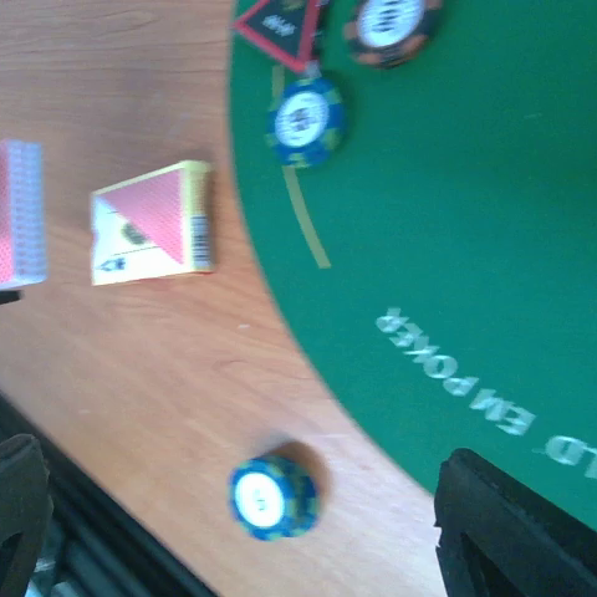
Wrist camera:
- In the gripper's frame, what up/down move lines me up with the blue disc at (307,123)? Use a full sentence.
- For the arm to point straight at the blue disc at (307,123), its up/down shift in the gripper's own frame is 1.8 inches up.
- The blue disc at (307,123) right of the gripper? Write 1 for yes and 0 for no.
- 1
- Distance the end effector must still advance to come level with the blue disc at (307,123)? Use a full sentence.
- The remaining forward travel before the fingers are even with the blue disc at (307,123) is 7.0 inches.
